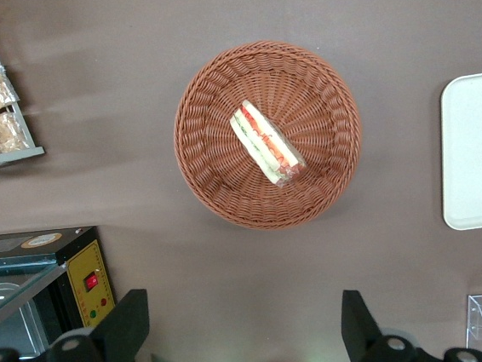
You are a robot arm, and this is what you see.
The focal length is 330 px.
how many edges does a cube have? 12 edges
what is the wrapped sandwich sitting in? basket
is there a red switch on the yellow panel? yes, there's a red switch on the yellow panel.
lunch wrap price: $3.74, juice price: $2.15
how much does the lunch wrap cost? $3.74
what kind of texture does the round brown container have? a woven wicker texture
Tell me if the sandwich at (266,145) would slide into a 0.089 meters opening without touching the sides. yes
